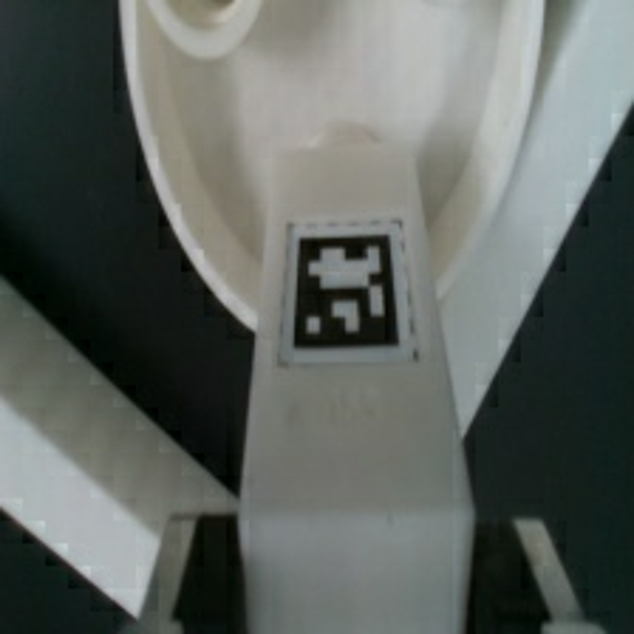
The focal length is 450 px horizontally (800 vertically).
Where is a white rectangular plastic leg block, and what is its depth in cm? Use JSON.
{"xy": [358, 513], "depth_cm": 6.6}
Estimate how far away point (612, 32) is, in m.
0.114
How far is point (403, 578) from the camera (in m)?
0.069
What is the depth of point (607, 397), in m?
0.170
